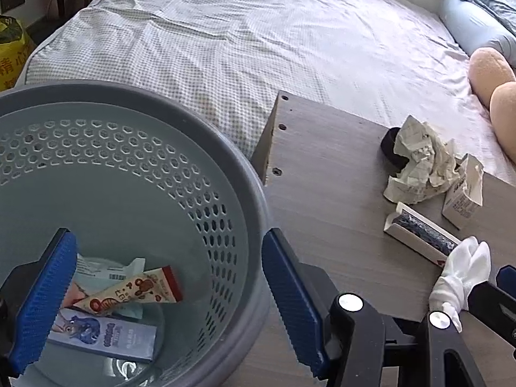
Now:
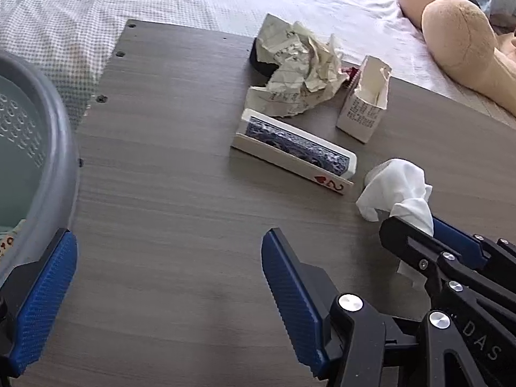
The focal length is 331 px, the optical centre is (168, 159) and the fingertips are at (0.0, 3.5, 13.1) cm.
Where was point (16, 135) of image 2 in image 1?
[170, 184]
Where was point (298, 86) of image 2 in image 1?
[426, 181]
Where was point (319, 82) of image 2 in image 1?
[439, 178]
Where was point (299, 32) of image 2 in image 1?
[431, 135]
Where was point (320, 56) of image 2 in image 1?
[441, 156]
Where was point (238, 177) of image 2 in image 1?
[387, 257]
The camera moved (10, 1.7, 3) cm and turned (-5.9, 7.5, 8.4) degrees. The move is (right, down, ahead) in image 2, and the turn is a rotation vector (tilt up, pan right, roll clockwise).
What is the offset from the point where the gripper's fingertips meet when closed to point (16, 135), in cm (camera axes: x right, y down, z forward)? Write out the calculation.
Match in image 1: (170, 184)
Lens distortion: too large to triangulate
Estimated depth ≈ 27.2 cm
Right of the camera ≈ -13.5 cm
Down from the camera ≈ -2.1 cm
Offset = (right, down, depth) - fingertips = (-13.5, -2.1, 27.2) - (0.0, 3.5, 13.1) = (-13.5, -5.6, 14.1) cm
Would the fingertips close on that exact spot? no
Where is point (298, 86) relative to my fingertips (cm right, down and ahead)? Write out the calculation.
Match in image 1: (426, 181)
Lens distortion: too large to triangulate
Estimated depth ≈ 22.1 cm
Right of the camera ≈ 9.4 cm
Down from the camera ≈ -5.3 cm
Offset = (right, down, depth) - fingertips = (9.4, -5.3, 22.1) - (0.0, 3.5, 13.1) = (9.4, -8.8, 9.0) cm
Would the fingertips close on that exact spot? no
